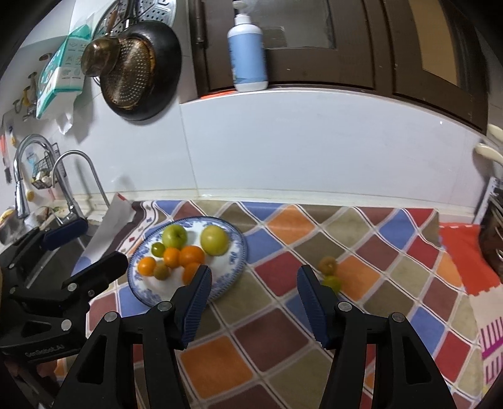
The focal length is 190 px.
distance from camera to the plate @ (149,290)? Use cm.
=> Around 25.8 cm.
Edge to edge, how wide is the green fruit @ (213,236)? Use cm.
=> Around 4.7 cm.
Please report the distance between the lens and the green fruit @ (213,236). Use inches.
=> Around 12.0 in.
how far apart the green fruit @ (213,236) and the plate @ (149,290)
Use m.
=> Around 0.140 m.
